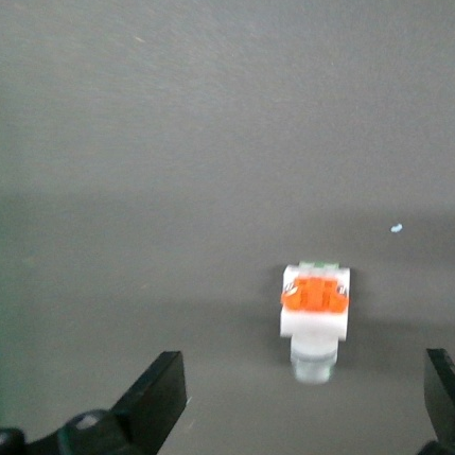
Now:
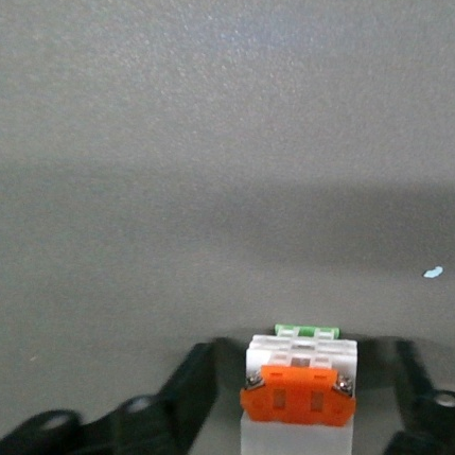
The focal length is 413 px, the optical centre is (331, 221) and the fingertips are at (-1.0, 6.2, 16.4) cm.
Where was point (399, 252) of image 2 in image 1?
[375, 216]
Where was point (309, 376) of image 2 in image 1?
[322, 283]
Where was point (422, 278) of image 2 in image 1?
[389, 232]
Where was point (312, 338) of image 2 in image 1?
[322, 268]
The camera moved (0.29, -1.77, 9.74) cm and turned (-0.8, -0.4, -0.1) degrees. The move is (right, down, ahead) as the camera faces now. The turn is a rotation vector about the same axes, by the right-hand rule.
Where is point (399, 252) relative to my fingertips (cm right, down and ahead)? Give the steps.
In image 1: (375, 216)
Lens distortion: small
Without the rotation = (375, 216) rotated by (0.8, 0.4, 0.1) degrees = (378, 210)
Parallax in y = 210 - 252 = -42 px
Pixels from centre = 210 - 221 = -11 px
Depth = (focal length * move down - pixels from centre * move ahead) / parallax = (413 * (-1.77) - (-11) * 9.74) / (-42) = (-731.01 - (-107.14)) / (-42) = -623.87 / (-42) = 14.9 cm
Right of the camera = (x - centre x) * depth / focal length = (399 - 331) * 14.9 / 413 = 2.5 cm
Down from the camera = (y - centre y) * depth / focal length = (252 - 221) * 14.9 / 413 = 1.1 cm
From the fingertips = (right, down, depth) - fingertips = (2.5, 1.1, 14.9) - (-1.0, 6.2, 16.4) = (3.5, -5.1, -1.5) cm
If I closed now, would that point be between the fingertips? no
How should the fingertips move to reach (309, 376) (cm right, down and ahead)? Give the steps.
In image 1: (322, 283)
Lens distortion: small
Without the rotation = (322, 283) rotated by (0.8, 0.4, 0.1) degrees = (325, 277)
Parallax in y = 277 - 376 = -99 px
Pixels from centre = 277 - 221 = 56 px
Depth = (focal length * move down - pixels from centre * move ahead) / parallax = (413 * (-1.77) - 56 * 9.74) / (-99) = (-731.01 - 545.44) / (-99) = -1276.45 / (-99) = 12.9 cm
Right of the camera = (x - centre x) * depth / focal length = (309 - 331) * 12.9 / 413 = -0.7 cm
Down from the camera = (y - centre y) * depth / focal length = (376 - 221) * 12.9 / 413 = 4.8 cm
From the fingertips = (right, down, depth) - fingertips = (-0.7, 4.8, 12.9) - (-1.0, 6.2, 16.4) = (0.3, -1.4, -3.5) cm
If I closed now, would that point be between the fingertips? maybe
